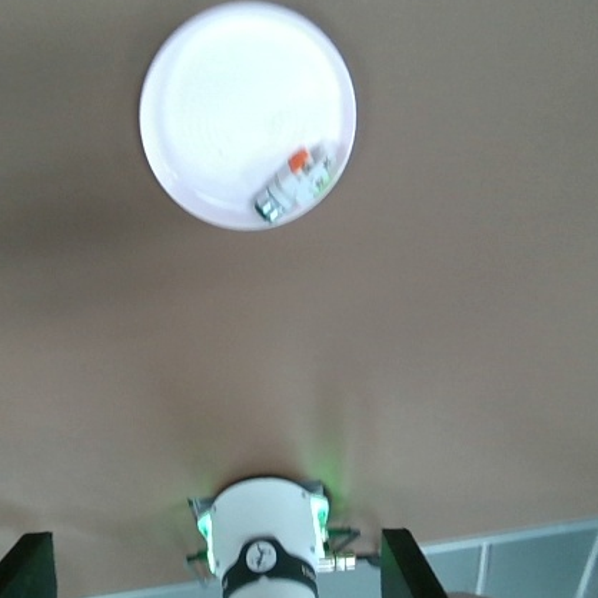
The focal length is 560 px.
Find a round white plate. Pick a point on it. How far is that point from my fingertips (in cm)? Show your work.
Where the fingertips would meet: at (218, 540), depth ≈ 16.4 cm
Round white plate: at (246, 86), depth ≈ 47.0 cm
Ahead = object depth - fingertip depth = 47.0 - 16.4 = 30.6 cm
Right of the fingertips ≈ 0.4 cm
Down from the fingertips ≈ -27.5 cm
Total distance = sqrt(ahead^2 + right^2 + down^2) = sqrt(30.6^2 + 0.4^2 + (-27.5)^2) = 41.1 cm
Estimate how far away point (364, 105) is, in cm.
48.6
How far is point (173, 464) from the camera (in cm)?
73.4
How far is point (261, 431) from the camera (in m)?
0.709
